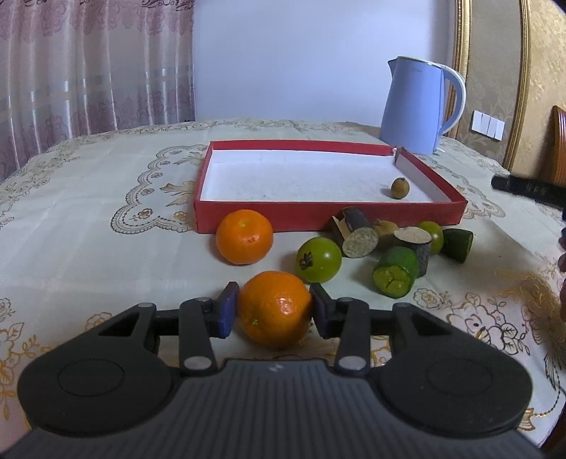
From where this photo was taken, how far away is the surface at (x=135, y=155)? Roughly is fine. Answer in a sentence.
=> The surface at (x=135, y=155) sits 0.42 m from the camera.
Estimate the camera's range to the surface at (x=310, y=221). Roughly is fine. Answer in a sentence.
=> The surface at (x=310, y=221) sits 0.24 m from the camera.
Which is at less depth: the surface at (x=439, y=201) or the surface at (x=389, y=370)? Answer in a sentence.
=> Between the surface at (x=389, y=370) and the surface at (x=439, y=201), the nearer to the camera turns out to be the surface at (x=389, y=370).
